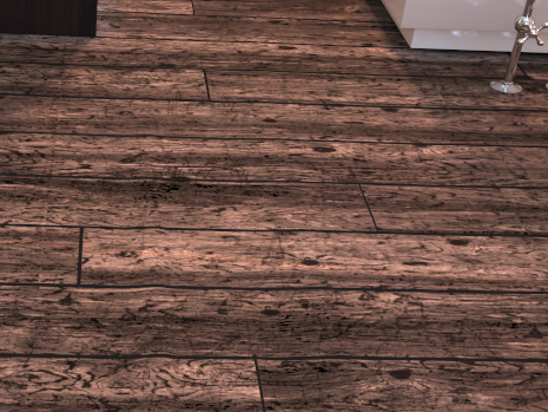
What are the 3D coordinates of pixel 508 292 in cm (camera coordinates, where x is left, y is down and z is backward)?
(-45, 16, -202)

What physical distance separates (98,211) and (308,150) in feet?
1.87

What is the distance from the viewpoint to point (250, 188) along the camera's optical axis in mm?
2276

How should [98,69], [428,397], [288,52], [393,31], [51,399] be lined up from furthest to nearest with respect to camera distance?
1. [393,31]
2. [288,52]
3. [98,69]
4. [428,397]
5. [51,399]

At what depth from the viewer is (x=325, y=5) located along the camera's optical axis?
337 centimetres

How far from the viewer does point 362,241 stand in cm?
213

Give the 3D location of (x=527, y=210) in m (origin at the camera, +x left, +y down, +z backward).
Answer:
(-0.55, 0.01, -2.31)

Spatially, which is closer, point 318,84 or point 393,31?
point 318,84

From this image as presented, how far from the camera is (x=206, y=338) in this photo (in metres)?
1.80

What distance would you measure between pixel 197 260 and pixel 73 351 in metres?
0.36

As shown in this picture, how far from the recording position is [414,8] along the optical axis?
9.58 feet

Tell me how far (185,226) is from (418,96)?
3.12 ft

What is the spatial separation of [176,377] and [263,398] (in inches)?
5.8

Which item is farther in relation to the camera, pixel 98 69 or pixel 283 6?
pixel 283 6

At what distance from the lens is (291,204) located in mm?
2230

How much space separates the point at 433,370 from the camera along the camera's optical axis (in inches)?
70.6

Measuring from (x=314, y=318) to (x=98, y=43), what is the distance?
135cm

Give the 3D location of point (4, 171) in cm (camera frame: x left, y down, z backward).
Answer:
(58, -7, -223)

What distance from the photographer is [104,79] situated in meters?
2.71

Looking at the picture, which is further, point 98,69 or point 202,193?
point 98,69

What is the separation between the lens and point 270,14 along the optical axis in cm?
325

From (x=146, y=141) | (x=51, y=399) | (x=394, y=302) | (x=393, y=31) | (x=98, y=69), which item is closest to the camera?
(x=51, y=399)

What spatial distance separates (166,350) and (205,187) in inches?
22.7
